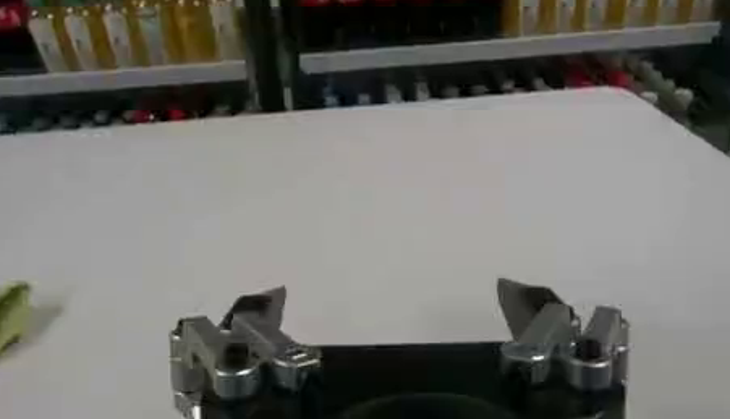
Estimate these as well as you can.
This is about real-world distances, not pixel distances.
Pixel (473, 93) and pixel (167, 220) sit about 38.3 inches from each other.
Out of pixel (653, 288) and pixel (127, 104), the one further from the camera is pixel (127, 104).
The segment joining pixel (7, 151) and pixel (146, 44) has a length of 22.6 inches.
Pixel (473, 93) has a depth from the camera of 50.3 inches.
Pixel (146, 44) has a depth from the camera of 43.3 inches.
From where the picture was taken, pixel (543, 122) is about 22.7 inches away.
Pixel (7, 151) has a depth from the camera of 23.6 inches.
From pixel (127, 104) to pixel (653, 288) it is 51.4 inches.
